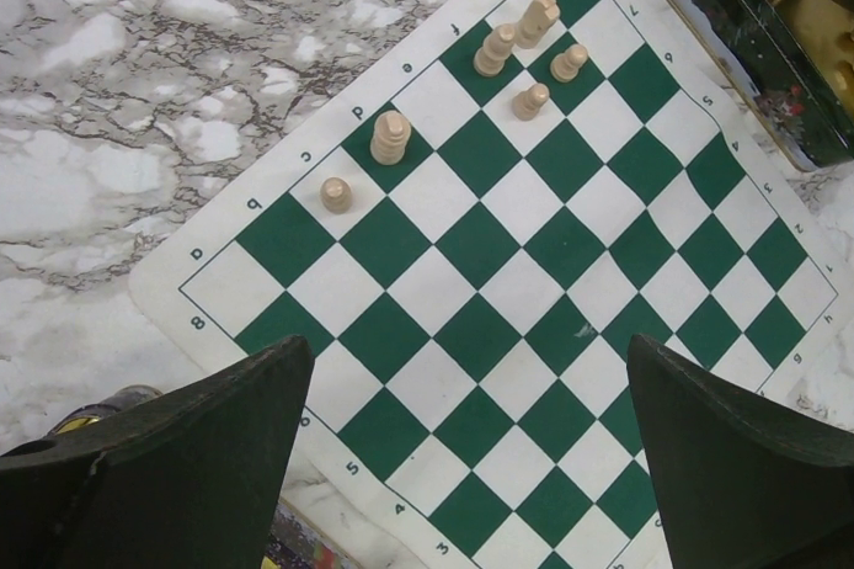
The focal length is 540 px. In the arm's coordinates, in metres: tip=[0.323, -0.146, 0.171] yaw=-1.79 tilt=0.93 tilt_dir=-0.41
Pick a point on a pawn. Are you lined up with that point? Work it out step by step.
Pawn: at (533, 97)
Spot straight below the gripper: (411, 323)
Gap right in the image ≈ 0.063 m
Gap up in the image ≈ 0.123 m
Image right, in the arm's axes = (cos(yaw), sin(yaw)) = (cos(-1.79), sin(-1.79)) = (-0.217, -0.976)
Image up, in the arm's axes = (-sin(yaw), cos(yaw)) = (0.976, -0.217)
Move = gap right * image right + gap up * image up = 0.063 * (-0.217, -0.976) + 0.123 * (0.976, -0.217) = (0.106, -0.088) m
Target = tip + move = (0.323, -0.146) + (0.106, -0.088) = (0.429, -0.234) m
Distance to move = sqrt(0.106^2 + (-0.088)^2) = 0.138 m
Lined up (within 0.02 m)? 0.138 >= 0.02, so no
